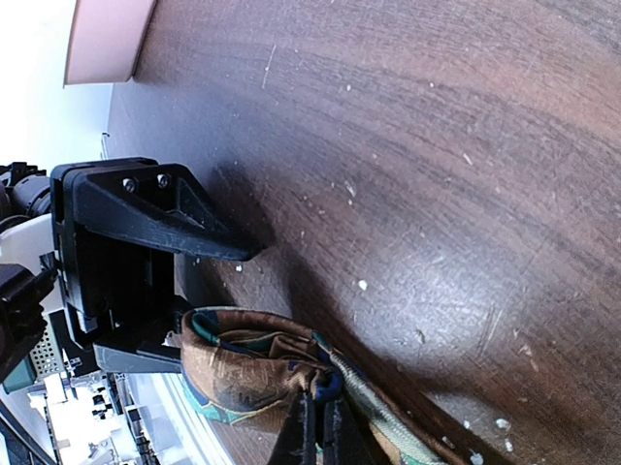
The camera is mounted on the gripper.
far object the surface at (147, 54) vs the surface at (245, 357): The surface at (147, 54)
the surface at (307, 44) distance to camera: 4.0 inches
the surface at (592, 299) or the surface at (389, 261) in front: The surface at (592, 299)
depth reading for the surface at (375, 402): 3.3 inches
camera depth of the surface at (409, 35): 2.9 inches
Euclidean distance the surface at (389, 261) to the surface at (307, 44): 3.0 inches
